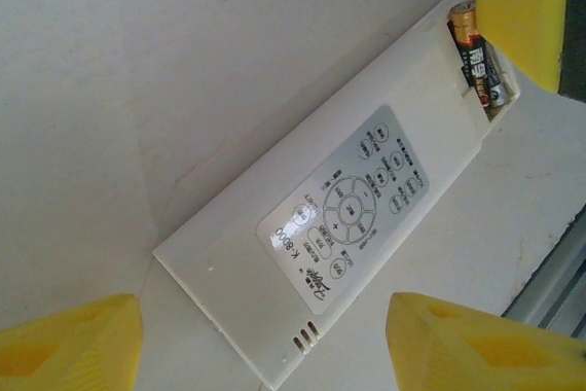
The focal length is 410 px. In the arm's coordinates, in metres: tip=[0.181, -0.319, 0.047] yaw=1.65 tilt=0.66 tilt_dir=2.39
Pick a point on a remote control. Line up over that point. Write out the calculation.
Remote control: pixel (339, 215)
Where the gripper would land: (238, 296)
Gap right in the picture: about 0.033 m
Gap up in the picture: about 0.018 m
Picture right, in the arm's axes = (cos(yaw), sin(yaw)) = (cos(1.65), sin(1.65)) = (-0.079, 0.997)
Picture up, in the arm's axes = (-sin(yaw), cos(yaw)) = (-0.997, -0.079)
Move = gap right * picture right + gap up * picture up = 0.033 * (-0.079, 0.997) + 0.018 * (-0.997, -0.079) = (-0.021, 0.031) m
Target = tip + move = (0.181, -0.319) + (-0.021, 0.031) = (0.160, -0.288) m
Distance to move = sqrt((-0.021)^2 + 0.031^2) = 0.037 m
Lined up before moving (within 0.02 m)? 0.037 >= 0.02, so no
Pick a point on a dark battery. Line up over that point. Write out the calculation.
Dark battery: pixel (478, 66)
Where the gripper would land: (238, 296)
Gap right in the picture: about 0.102 m
Gap up in the picture: about 0.068 m
Picture right, in the arm's axes = (cos(yaw), sin(yaw)) = (cos(1.65), sin(1.65)) = (-0.079, 0.997)
Picture up, in the arm's axes = (-sin(yaw), cos(yaw)) = (-0.997, -0.079)
Move = gap right * picture right + gap up * picture up = 0.102 * (-0.079, 0.997) + 0.068 * (-0.997, -0.079) = (-0.076, 0.096) m
Target = tip + move = (0.181, -0.319) + (-0.076, 0.096) = (0.105, -0.223) m
Distance to move = sqrt((-0.076)^2 + 0.096^2) = 0.122 m
Lined up before moving (within 0.02 m)? 0.122 >= 0.02, so no
